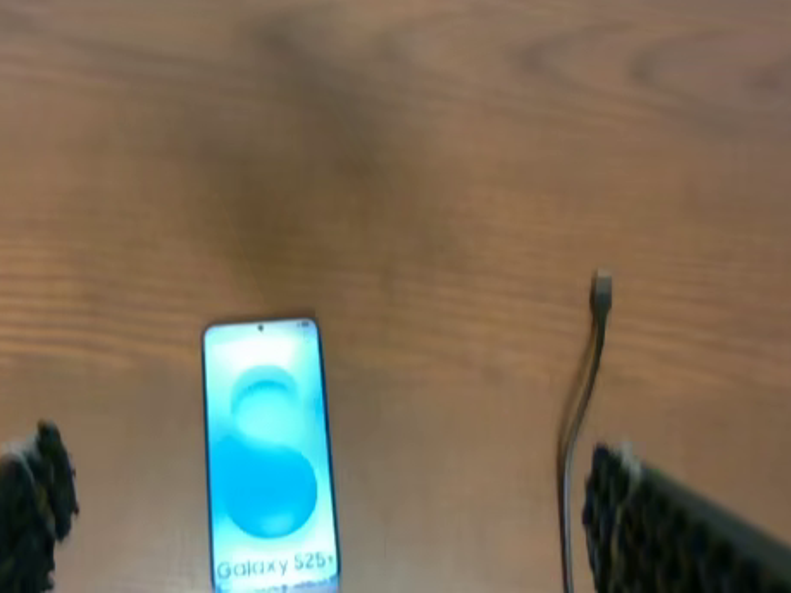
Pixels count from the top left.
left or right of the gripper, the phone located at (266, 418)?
left

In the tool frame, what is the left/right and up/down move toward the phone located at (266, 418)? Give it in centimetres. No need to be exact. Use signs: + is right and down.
-4, 15

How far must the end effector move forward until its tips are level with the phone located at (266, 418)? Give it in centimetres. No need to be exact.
20

